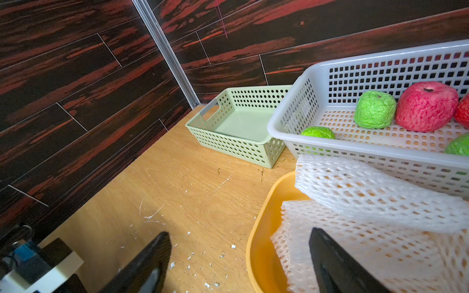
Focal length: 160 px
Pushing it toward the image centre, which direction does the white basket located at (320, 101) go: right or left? left
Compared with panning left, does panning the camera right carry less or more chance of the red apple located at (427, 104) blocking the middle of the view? more
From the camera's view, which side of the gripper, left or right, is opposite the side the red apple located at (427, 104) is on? left
